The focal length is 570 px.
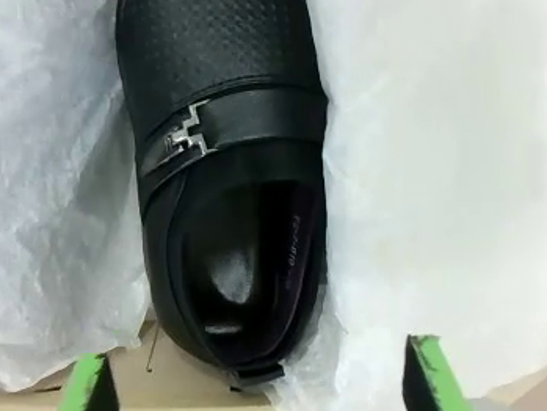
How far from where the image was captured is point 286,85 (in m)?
0.181

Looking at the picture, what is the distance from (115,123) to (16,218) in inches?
2.25

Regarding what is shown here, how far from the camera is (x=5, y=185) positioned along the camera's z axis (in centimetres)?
21.4

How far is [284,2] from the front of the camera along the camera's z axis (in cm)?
17.9

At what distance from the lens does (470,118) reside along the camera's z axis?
0.188 m

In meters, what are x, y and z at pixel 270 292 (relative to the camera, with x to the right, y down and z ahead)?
(-0.001, 0.033, 0.214)

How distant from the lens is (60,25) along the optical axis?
20.2 centimetres

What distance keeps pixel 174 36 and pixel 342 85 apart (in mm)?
58

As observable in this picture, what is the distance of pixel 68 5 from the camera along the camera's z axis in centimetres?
20.1

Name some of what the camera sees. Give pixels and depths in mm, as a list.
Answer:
- shoes (223, 102): 181 mm

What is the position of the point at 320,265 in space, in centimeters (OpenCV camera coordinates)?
(1.7, 2.1, 20.1)

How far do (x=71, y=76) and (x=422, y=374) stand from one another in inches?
6.66

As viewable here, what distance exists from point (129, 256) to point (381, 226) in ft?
0.394

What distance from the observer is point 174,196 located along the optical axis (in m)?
0.187

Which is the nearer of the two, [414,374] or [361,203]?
[414,374]

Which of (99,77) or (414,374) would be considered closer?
(414,374)

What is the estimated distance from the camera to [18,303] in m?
0.230
